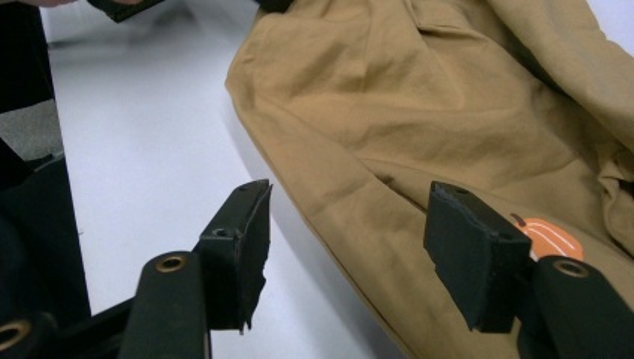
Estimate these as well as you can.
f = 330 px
Q: How far back from the lens is the spot at (17, 210) (millimeters)? Answer in JSON.
A: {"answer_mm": 276}
Q: which one closer to camera, the spot at (245, 241) or the spot at (147, 159)? Answer in JSON.
A: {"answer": "spot at (245, 241)"}
Q: Of the spot at (624, 186) and the spot at (568, 120), is the latter farther from the camera? Answer in JSON.
A: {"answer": true}
Q: What is the distance between the camera and the spot at (325, 275) (millimeters)? Answer in JSON.
A: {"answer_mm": 145}
Q: Is the spot at (570, 201) less than 100 millimetres out from the lens? Answer in JSON.
A: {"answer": false}
Q: Find the distance between the spot at (147, 159) and the spot at (624, 186). Measure in millimeters. Answer in JSON.
A: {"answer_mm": 248}
